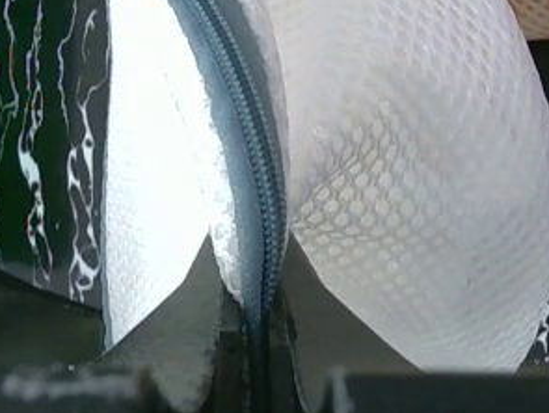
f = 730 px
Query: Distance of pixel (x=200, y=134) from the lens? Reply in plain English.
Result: Measured from the camera, pixel (x=200, y=134) is 4.3 in away.
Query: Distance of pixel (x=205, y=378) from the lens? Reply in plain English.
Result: Measured from the camera, pixel (x=205, y=378) is 3.0 in away.
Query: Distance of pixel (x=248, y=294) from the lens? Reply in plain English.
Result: Measured from the camera, pixel (x=248, y=294) is 4.1 in away.
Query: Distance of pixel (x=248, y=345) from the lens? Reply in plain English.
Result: Measured from the camera, pixel (x=248, y=345) is 3.5 in away.
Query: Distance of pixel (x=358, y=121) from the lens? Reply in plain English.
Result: Measured from the camera, pixel (x=358, y=121) is 5.8 in away.
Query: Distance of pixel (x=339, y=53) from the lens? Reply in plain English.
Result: Measured from the camera, pixel (x=339, y=53) is 5.7 in away.
